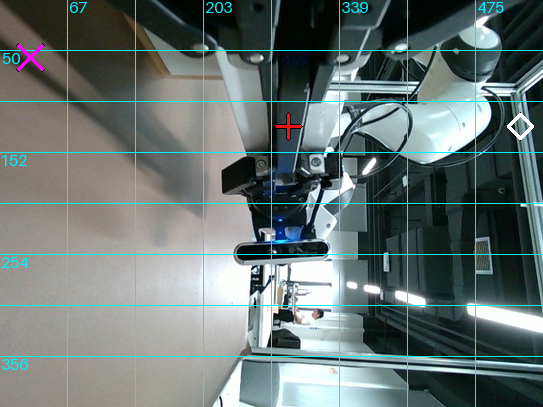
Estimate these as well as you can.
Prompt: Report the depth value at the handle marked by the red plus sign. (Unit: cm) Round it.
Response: Around 17 cm.

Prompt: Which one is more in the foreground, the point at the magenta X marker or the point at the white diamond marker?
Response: The point at the magenta X marker.

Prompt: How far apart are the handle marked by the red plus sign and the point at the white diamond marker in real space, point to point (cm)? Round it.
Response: Around 167 cm.

